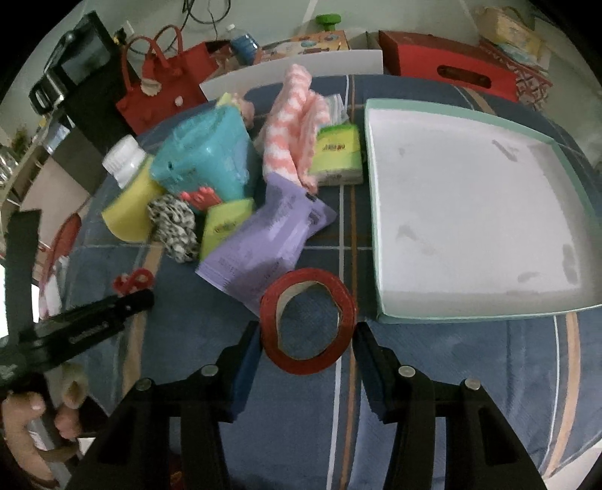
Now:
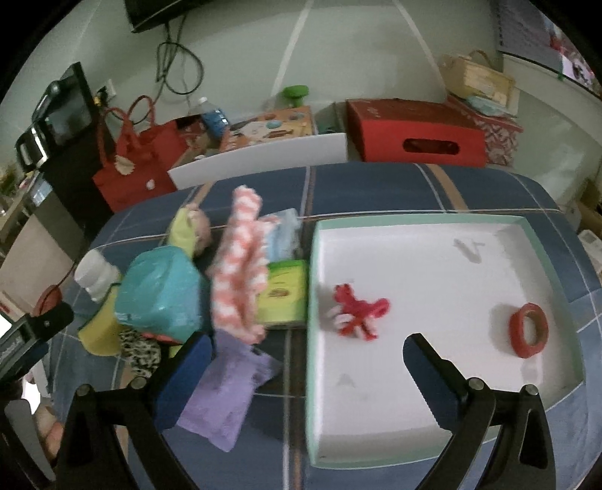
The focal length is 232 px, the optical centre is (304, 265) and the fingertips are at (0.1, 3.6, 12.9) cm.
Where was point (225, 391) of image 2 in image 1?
[276, 229]
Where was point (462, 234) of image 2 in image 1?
[500, 138]
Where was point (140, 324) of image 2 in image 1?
[183, 170]
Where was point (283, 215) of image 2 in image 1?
[330, 98]
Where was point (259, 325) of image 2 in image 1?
[313, 175]
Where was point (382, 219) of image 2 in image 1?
[428, 106]
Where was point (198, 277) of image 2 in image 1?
[247, 137]
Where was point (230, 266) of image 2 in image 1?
[287, 115]
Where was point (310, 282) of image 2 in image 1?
[365, 139]
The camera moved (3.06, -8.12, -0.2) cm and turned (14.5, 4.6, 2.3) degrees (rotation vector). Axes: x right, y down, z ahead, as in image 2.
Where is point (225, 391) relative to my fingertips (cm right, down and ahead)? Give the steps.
Match in image 1: (276, 229)
Lens distortion: too large to triangulate
Estimated depth ~ 15.2 cm
Right of the camera ~ -6.1 cm
Down from the camera ~ 9.6 cm
Offset = (right, down, depth) - fingertips = (-6.1, 9.6, 15.2) - (0.1, 3.6, 12.9) = (-6.2, 6.0, 2.3) cm
Would closing now pinch that exact spot? no
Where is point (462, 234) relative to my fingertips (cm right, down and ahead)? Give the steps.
Match in image 1: (500, 138)
Lens distortion: too large to triangulate
Estimated depth ~ 24.0 cm
Right of the camera ~ 19.8 cm
Down from the camera ~ -3.9 cm
Offset = (right, down, depth) - fingertips = (19.8, -3.9, 24.0) - (0.1, 3.6, 12.9) = (19.7, -7.5, 11.1) cm
Would closing now pinch that exact spot? no
